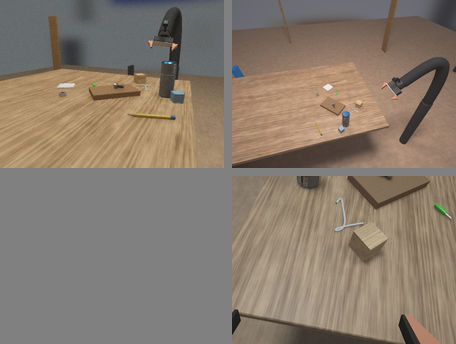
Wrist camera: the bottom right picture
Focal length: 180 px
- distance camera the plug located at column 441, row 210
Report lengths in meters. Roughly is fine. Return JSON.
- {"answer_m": 0.46}
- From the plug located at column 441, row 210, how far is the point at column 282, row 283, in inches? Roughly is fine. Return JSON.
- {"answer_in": 16}
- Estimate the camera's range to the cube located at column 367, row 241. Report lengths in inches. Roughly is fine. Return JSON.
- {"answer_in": 13}
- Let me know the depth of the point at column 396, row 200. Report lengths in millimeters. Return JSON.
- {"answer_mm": 454}
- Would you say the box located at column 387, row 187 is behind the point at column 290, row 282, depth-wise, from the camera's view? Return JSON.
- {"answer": true}
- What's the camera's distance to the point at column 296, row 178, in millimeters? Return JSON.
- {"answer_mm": 410}
